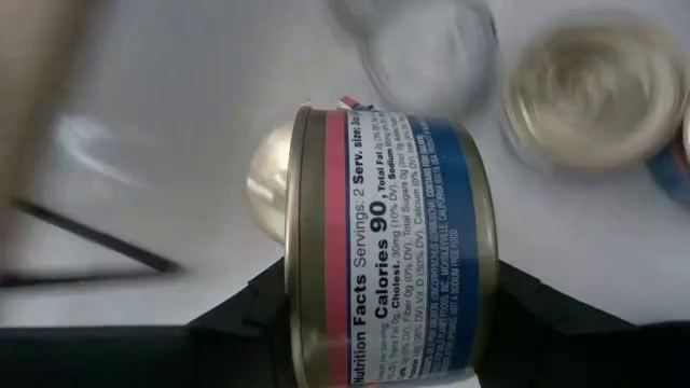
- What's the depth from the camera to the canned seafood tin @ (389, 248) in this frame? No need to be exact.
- 0.07 meters
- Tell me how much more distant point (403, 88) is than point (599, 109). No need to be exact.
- 0.05 meters
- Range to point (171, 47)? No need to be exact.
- 0.34 meters
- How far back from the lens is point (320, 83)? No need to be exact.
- 0.29 meters
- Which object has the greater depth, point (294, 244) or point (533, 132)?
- Point (533, 132)
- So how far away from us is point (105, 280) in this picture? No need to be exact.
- 0.33 meters
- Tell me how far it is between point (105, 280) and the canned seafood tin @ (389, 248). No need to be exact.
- 0.35 meters
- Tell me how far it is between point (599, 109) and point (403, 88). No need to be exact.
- 0.12 meters
